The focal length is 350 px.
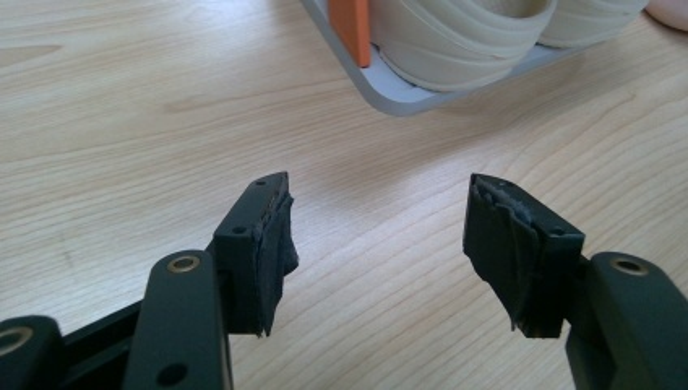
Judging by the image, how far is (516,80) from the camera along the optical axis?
0.24 metres

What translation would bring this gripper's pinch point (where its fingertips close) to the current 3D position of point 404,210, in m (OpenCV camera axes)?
(0.021, 0.006, 0.068)

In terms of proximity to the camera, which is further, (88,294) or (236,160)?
(236,160)

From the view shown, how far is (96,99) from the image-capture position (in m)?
0.17

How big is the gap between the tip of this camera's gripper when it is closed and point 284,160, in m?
0.08

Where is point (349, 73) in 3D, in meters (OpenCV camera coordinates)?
(0.003, -0.071, 0.207)

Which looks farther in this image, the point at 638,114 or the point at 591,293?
the point at 638,114

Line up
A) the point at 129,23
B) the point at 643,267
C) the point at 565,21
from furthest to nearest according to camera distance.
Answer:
the point at 565,21
the point at 129,23
the point at 643,267

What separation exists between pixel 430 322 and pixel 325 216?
6.8 centimetres

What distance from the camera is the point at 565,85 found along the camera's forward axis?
24.9 centimetres

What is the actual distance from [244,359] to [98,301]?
0.06m

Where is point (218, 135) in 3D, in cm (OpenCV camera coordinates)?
(-6.3, -3.0, 17.5)

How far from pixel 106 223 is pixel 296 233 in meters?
0.08

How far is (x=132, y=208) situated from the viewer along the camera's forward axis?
15.2 cm

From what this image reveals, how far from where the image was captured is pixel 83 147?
0.520 feet

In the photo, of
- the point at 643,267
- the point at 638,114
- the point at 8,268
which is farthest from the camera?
the point at 638,114

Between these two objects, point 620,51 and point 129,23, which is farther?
point 620,51

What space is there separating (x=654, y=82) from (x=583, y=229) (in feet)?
0.55

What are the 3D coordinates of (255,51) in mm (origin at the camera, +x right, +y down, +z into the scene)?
(-51, -83, 202)

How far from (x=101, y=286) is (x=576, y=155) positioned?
0.27 meters

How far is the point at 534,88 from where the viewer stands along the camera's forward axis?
24.0 cm

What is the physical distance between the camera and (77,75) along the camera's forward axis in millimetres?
172

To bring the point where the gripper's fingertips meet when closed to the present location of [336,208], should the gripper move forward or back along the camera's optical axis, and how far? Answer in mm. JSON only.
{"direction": "forward", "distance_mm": 61}

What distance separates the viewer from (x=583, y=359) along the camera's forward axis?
66mm

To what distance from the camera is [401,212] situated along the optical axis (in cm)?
17.9

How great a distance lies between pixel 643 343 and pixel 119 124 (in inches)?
7.77

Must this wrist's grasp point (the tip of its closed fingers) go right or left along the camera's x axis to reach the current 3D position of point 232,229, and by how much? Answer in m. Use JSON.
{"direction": "left", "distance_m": 0.033}
